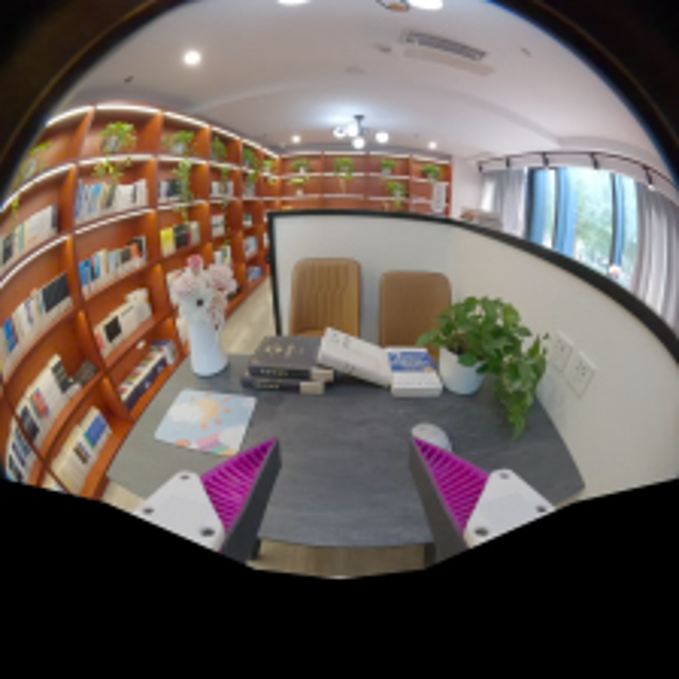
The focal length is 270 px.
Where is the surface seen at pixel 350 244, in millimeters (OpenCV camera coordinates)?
(61, -578, 1550)

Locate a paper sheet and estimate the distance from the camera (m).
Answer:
(204, 422), 0.586 m

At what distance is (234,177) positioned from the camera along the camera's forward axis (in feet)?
8.65

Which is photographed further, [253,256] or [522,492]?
[253,256]

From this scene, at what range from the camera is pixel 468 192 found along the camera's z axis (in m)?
3.84

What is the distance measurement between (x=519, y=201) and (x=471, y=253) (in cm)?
283.0

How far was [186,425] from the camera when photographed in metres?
0.57

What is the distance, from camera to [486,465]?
47.6cm

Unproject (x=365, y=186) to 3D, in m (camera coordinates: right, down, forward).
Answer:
(0.445, -2.701, 4.147)

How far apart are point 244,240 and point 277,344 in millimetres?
3082

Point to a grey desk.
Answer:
(341, 456)

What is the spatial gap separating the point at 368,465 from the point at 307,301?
1.19 metres

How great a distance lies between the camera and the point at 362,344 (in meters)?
0.81

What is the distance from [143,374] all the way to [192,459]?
1575 millimetres

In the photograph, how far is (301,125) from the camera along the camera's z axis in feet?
8.59

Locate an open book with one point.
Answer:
[374,362]

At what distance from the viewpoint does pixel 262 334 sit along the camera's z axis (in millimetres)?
2760

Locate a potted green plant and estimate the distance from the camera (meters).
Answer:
(486, 344), 0.540 meters

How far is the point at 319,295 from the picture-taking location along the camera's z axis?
155.1cm

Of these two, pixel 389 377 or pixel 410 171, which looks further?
pixel 410 171

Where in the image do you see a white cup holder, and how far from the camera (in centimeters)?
(201, 316), 63.1 centimeters

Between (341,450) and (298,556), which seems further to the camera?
(298,556)
